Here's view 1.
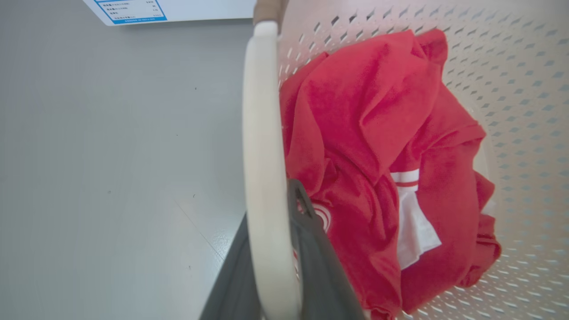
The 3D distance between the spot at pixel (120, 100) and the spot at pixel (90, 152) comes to 6.2 centimeters.
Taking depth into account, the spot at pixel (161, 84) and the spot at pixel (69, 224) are 16.5 centimeters apart.
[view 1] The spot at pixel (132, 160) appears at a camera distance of 21.6 centimeters.
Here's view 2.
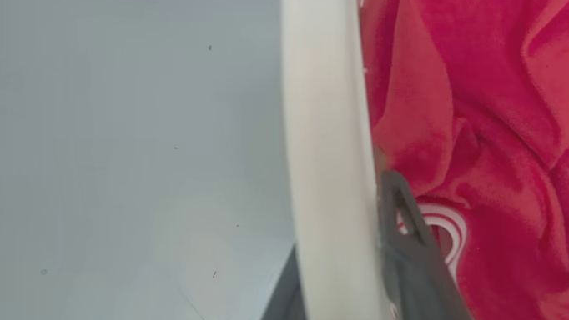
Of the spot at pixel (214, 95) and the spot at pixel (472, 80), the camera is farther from the spot at pixel (214, 95).
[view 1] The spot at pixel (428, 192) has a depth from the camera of 14.5 centimeters.
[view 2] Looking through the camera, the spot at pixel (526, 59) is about 12.1 centimeters away.
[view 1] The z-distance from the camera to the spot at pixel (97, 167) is 21.5 centimeters.
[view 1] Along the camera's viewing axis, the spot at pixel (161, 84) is 22.4 centimeters out.
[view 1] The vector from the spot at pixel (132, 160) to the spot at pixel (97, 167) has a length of 3.6 centimeters.
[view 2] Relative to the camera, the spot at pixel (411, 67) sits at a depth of 12.3 centimeters.
